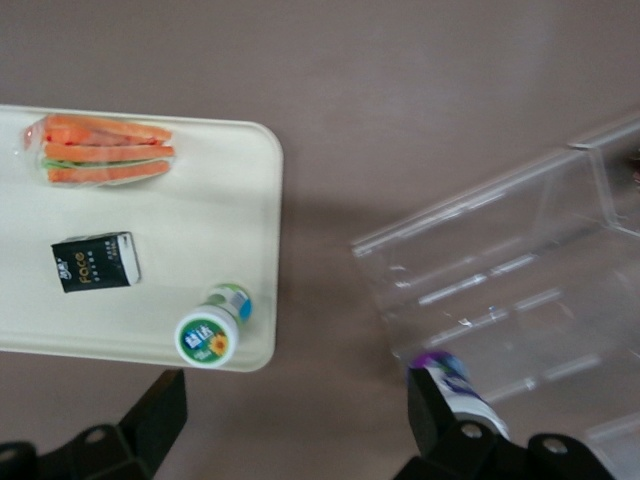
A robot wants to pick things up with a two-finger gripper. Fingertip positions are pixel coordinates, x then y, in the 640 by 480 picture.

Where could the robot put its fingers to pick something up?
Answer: [[182, 302], [249, 347]]

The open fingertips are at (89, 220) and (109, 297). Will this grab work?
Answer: Yes

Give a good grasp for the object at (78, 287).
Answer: [[93, 225], [111, 292]]

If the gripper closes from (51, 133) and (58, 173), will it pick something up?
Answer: No

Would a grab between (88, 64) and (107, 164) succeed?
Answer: No

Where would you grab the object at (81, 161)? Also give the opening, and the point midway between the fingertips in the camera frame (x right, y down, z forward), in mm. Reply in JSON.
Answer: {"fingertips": [[63, 101], [76, 199]], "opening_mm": 79, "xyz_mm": [-208, -73, 312]}

